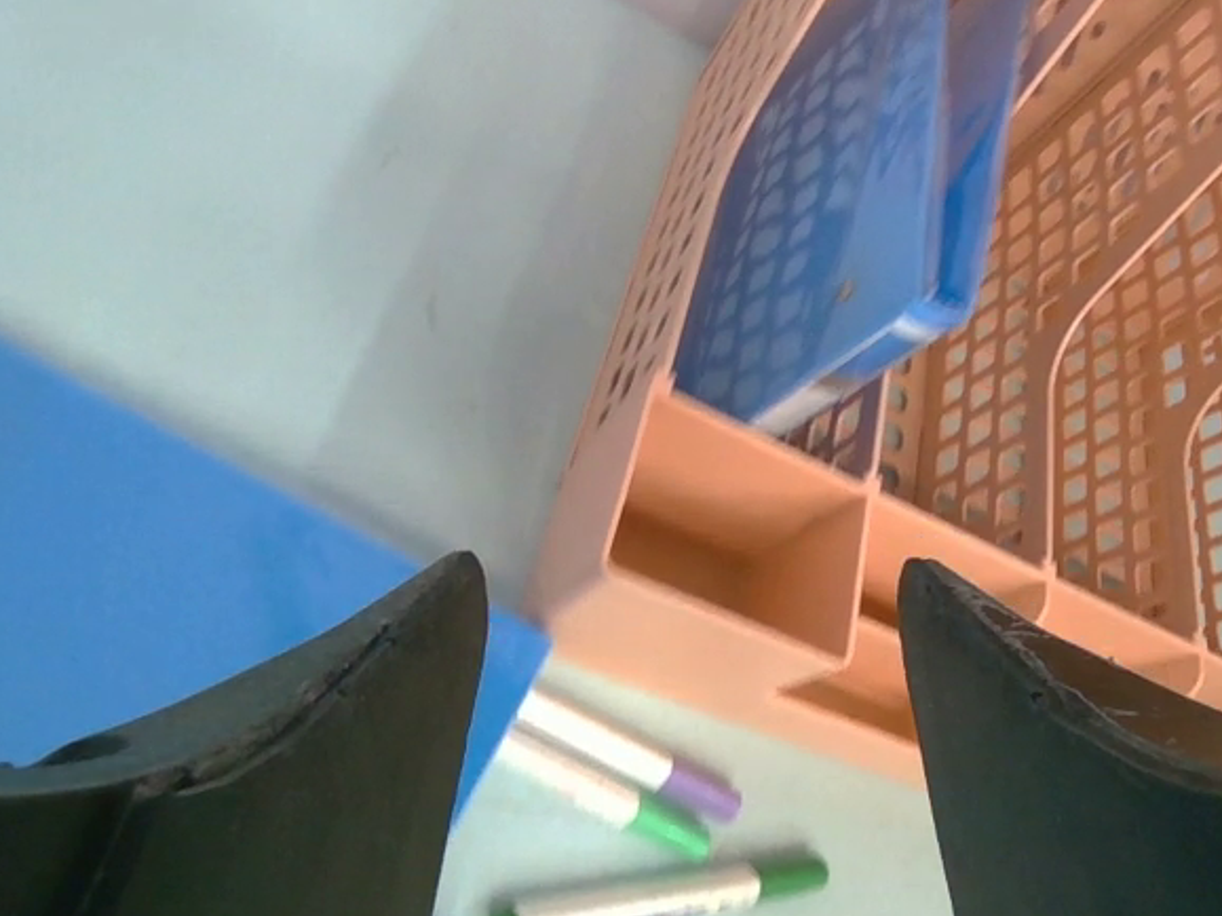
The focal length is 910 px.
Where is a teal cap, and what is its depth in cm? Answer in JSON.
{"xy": [663, 824], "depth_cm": 30.9}
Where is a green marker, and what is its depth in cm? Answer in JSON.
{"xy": [570, 914], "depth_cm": 28.2}
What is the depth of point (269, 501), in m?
0.276
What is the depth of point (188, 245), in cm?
32.0
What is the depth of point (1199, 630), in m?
0.355
